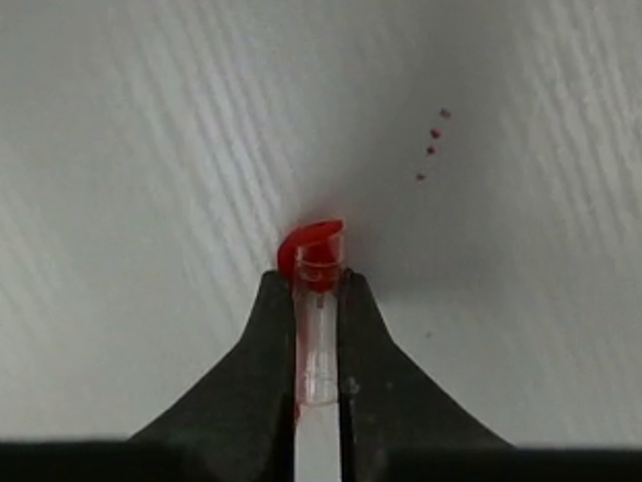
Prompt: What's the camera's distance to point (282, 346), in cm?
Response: 10.8cm.

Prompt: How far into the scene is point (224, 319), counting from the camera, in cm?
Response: 16.1cm.

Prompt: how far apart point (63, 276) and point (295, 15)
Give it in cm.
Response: 7.1cm.

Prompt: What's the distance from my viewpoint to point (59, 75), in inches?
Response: 5.6in.

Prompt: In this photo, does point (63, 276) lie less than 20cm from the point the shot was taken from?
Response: Yes.

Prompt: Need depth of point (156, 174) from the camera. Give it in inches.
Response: 5.8in.

